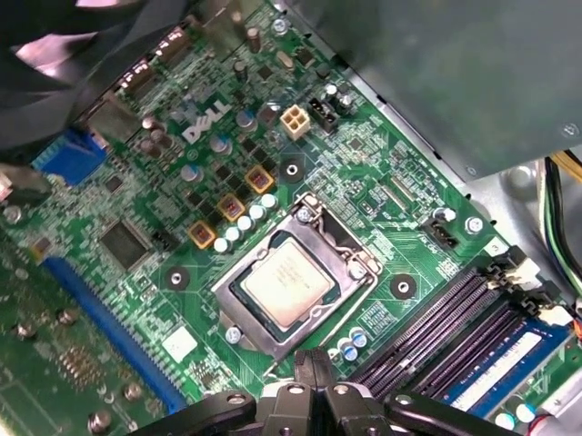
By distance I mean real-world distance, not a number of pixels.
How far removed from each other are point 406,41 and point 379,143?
0.159ft

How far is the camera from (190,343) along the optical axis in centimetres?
16.7

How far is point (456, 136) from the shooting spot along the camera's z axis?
0.496ft

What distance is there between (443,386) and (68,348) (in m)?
0.152

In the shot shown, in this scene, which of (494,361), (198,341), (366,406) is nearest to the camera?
(366,406)

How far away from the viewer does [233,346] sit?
166 millimetres

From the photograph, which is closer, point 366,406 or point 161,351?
point 366,406

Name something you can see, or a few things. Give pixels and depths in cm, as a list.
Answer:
- cpu (284, 286): 16.2 cm
- green motherboard (363, 196): 16.8 cm

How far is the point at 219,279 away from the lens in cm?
16.5

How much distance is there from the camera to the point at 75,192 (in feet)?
0.569

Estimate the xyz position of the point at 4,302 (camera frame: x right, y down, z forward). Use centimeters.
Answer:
(-10.2, 2.8, 12.6)

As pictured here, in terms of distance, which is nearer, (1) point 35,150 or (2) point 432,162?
(1) point 35,150

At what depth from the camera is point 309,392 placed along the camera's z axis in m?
0.110

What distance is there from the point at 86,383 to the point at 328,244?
0.356ft

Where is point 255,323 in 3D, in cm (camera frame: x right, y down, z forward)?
(-1.6, 4.6, 16.2)

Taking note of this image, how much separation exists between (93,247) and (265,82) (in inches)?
4.52

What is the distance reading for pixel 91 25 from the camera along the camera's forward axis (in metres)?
0.112

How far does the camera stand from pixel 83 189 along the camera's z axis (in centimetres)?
17.3
